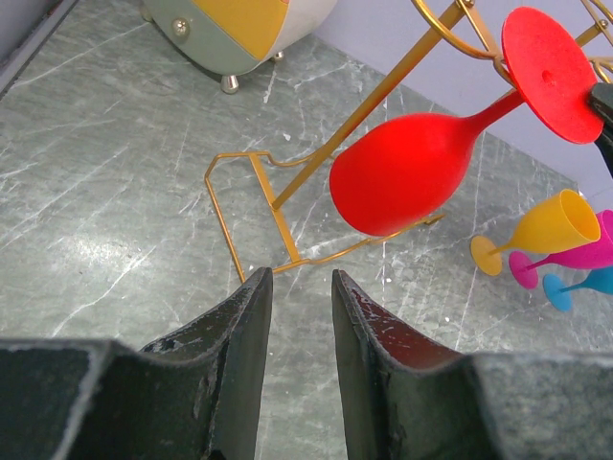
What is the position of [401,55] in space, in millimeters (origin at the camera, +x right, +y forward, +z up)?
(187, 724, 345)

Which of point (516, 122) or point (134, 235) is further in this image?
point (516, 122)

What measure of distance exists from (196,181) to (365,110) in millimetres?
252

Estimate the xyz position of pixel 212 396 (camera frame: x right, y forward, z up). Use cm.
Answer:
(-1.6, 6.6, -2.9)

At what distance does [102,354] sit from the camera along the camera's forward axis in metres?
0.035

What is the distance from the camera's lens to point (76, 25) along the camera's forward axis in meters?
0.478

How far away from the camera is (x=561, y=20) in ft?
2.058

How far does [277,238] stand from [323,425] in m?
0.225

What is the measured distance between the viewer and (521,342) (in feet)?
1.993

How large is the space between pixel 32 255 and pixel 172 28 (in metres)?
0.324

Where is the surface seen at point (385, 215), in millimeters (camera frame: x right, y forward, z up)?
(59, 277, 13)

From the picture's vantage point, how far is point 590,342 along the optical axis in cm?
69.3

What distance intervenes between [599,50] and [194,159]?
2.377ft

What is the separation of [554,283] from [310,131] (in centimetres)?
55.3

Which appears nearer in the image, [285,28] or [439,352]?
[439,352]

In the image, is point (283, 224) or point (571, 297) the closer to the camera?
point (283, 224)

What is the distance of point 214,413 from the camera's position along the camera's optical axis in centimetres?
6.8

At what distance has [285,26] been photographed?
1.432 ft

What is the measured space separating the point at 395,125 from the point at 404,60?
4.3 centimetres

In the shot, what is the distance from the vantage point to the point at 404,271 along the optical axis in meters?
0.557

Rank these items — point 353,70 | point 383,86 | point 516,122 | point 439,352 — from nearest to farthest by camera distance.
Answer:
point 439,352, point 383,86, point 353,70, point 516,122

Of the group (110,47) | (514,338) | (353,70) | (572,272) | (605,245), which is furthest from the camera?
(572,272)

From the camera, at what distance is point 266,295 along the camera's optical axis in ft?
0.447
